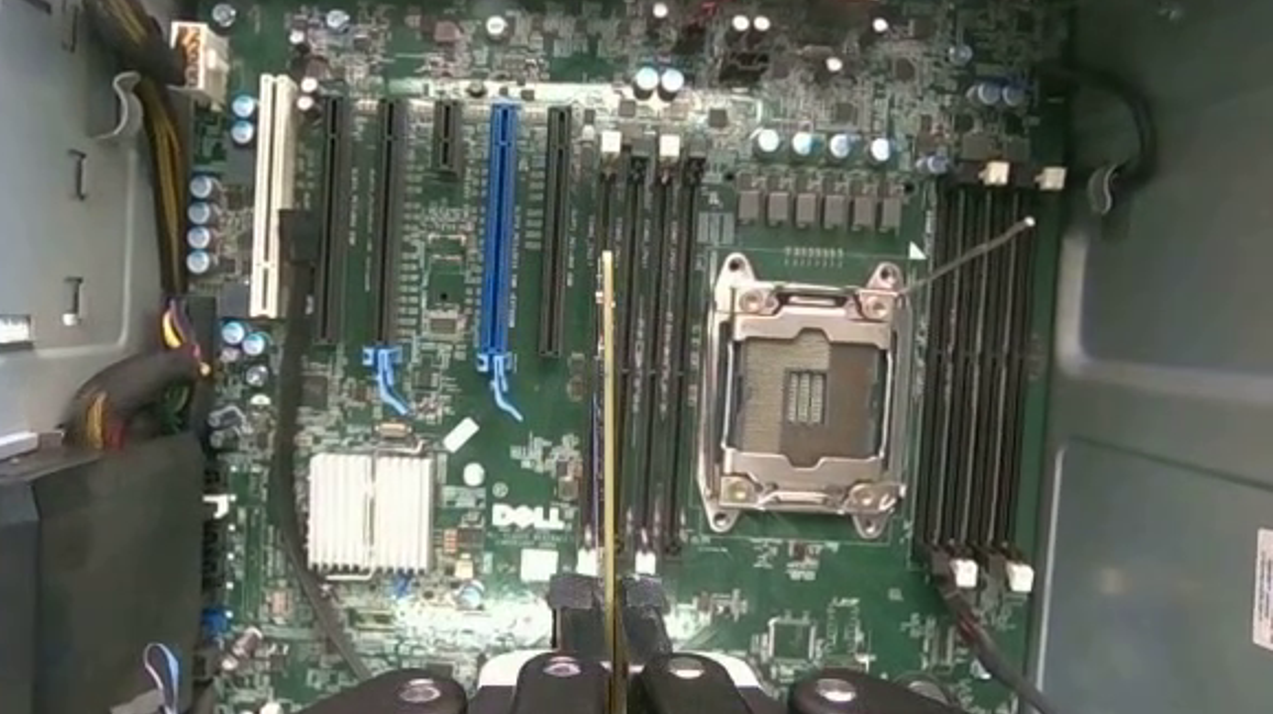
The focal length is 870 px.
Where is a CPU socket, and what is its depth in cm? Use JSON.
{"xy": [805, 365], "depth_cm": 31.9}
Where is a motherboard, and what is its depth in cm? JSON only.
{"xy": [761, 152], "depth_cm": 31.5}
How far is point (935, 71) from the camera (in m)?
0.318
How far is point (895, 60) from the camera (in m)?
0.317
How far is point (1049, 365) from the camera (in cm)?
32.1
